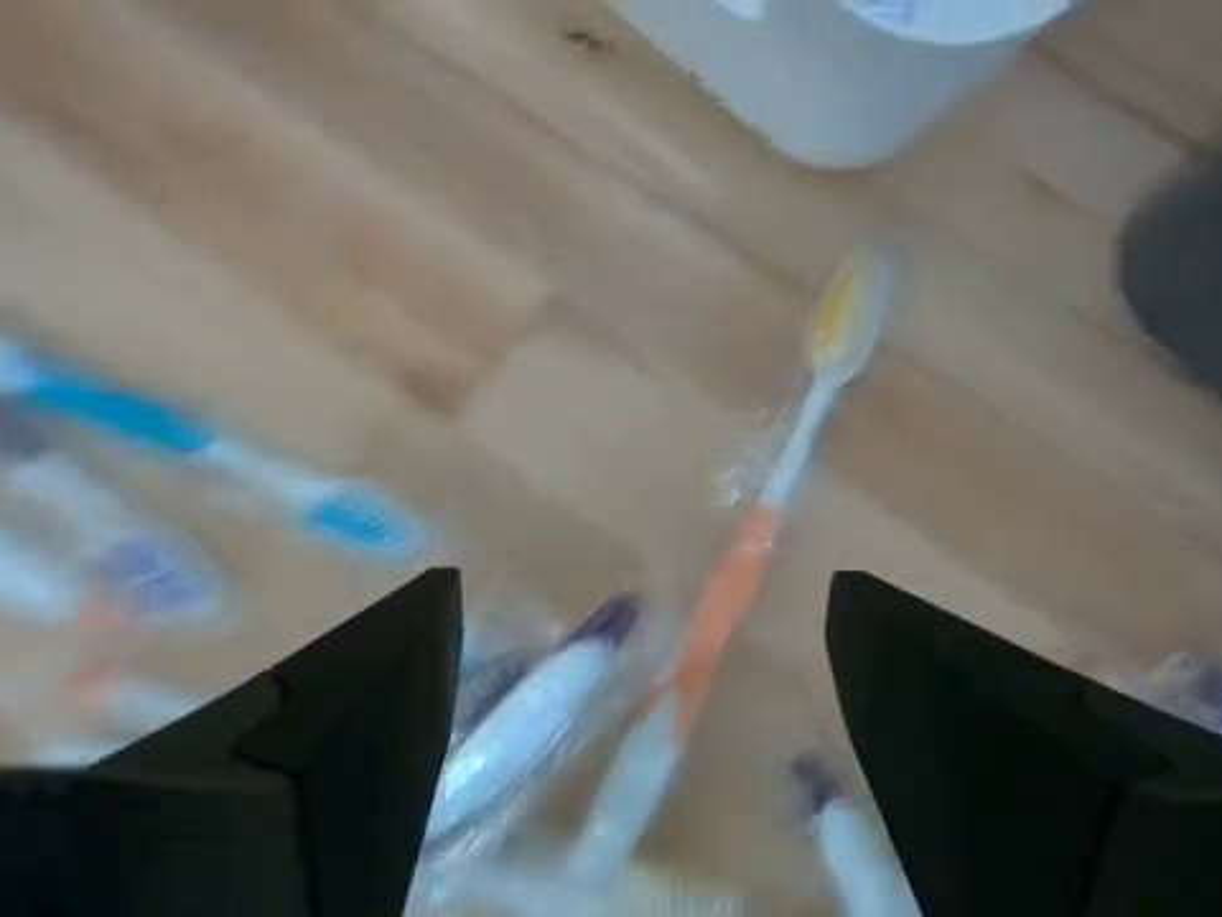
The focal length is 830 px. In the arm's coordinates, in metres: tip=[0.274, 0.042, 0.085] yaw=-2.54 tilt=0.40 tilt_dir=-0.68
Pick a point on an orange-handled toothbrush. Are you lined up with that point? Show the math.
Orange-handled toothbrush: pixel (752, 554)
Spot straight below the gripper: (659, 546)
Error right in the image ~ 0.023 m
Error up in the image ~ -0.001 m
Image right, in the arm's axes = (cos(yaw), sin(yaw)) = (cos(-2.54), sin(-2.54)) = (-0.824, -0.566)
Image up, in the arm's axes = (-sin(yaw), cos(yaw)) = (0.566, -0.824)
Move = error right * image right + error up * image up = 0.023 * (-0.824, -0.566) + (-0.001) * (0.566, -0.824) = (-0.020, -0.012) m
New position = tip + move = (0.274, 0.042) + (-0.020, -0.012) = (0.254, 0.030) m
Distance to move = sqrt((-0.020)**2 + (-0.012)**2) = 0.023 m
Lined up (within 0.02 m)? 0.023 >= 0.02, so no
